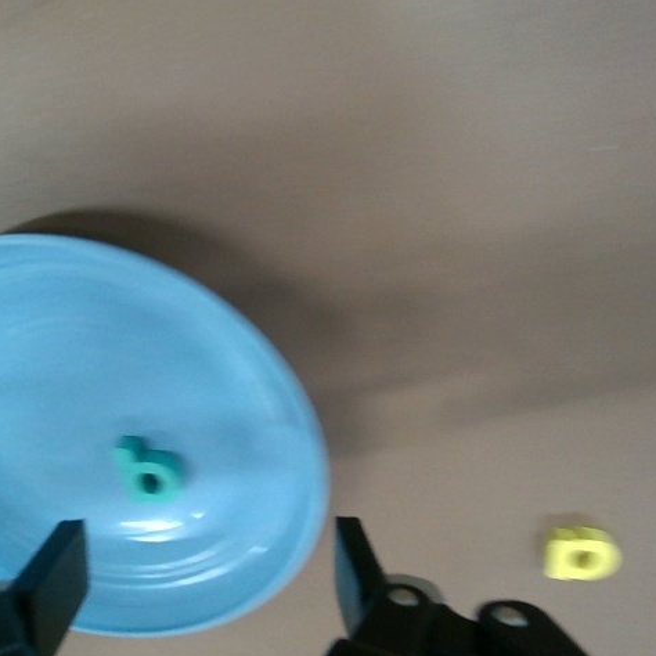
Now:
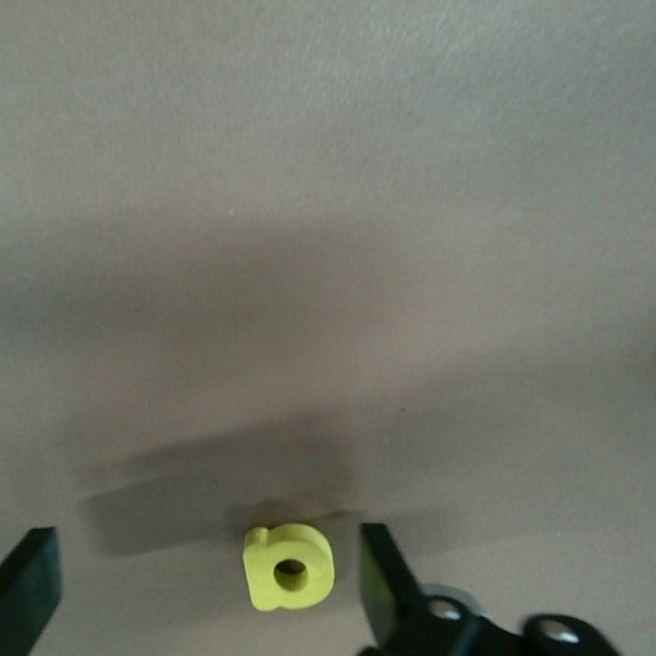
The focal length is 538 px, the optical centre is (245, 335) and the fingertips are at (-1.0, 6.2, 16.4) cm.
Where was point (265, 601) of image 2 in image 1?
[562, 574]
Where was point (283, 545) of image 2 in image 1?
[580, 542]
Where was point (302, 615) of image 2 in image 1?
[590, 584]
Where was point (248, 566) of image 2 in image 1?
[549, 552]
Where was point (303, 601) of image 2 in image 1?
[594, 576]
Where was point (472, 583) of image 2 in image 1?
out of view
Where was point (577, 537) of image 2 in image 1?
out of view
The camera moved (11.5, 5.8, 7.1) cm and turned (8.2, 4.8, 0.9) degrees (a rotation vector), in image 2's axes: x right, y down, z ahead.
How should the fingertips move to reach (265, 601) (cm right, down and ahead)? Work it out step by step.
Match in image 1: (562, 574)
Lens distortion: small
Without the rotation = (562, 574) rotated by (-8.2, -4.8, -0.9) degrees = (529, 654)
Disparity in x = 529 − 265 = 264 px
Pixels from centre = 529 − 245 = 284 px
Depth = (focal length × move right − pixels from centre × move ahead) / disparity = (538 × 11.5 − 284 × 7.1) / 264 = (6187 − 2016.4) / 264 = 4170.6 / 264 = 15.8 cm
Right of the camera = (x − centre x) × depth / focal length = (265 − 245) × 15.8 / 538 = 0.6 cm
Down from the camera = (y − centre y) × depth / focal length = (601 − 335) × 15.8 / 538 = 7.8 cm
From the fingertips = (right, down, depth) − fingertips = (0.6, 7.8, 15.8) − (-1.0, 6.2, 16.4) = (1.6, 1.6, -0.6) cm
Would closing now pinch that exact spot? maybe
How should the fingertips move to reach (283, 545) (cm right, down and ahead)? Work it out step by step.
Match in image 1: (580, 542)
Lens distortion: small
Without the rotation = (580, 542) rotated by (-8.2, -4.8, -0.9) degrees = (544, 618)
Disparity in x = 544 − 283 = 261 px
Pixels from centre = 544 − 245 = 299 px
Depth = (focal length × move right − pixels from centre × move ahead) / disparity = (538 × 11.5 − 299 × 7.1) / 261 = (6187 − 2122.9) / 261 = 4064.1 / 261 = 15.6 cm
Right of the camera = (x − centre x) × depth / focal length = (283 − 245) × 15.6 / 538 = 1.1 cm
Down from the camera = (y − centre y) × depth / focal length = (545 − 335) × 15.6 / 538 = 6.1 cm
From the fingertips = (right, down, depth) − fingertips = (1.1, 6.1, 15.6) − (-1.0, 6.2, 16.4) = (2.1, -0.1, -0.8) cm
Would closing now pinch that exact spot? maybe
